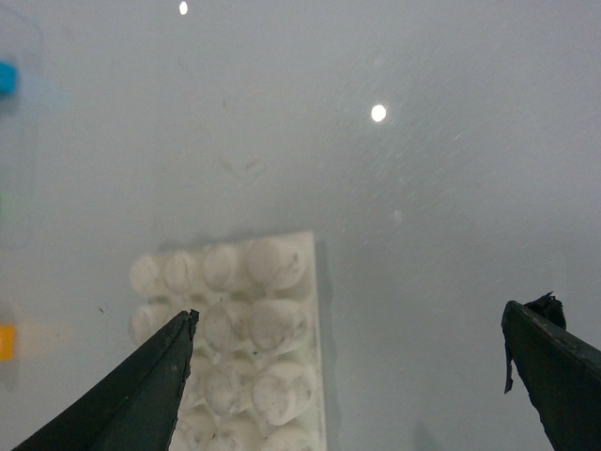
the yellow block offset from gripper (L/R): left 29.1 cm
camera depth of the yellow block: 35.5 cm
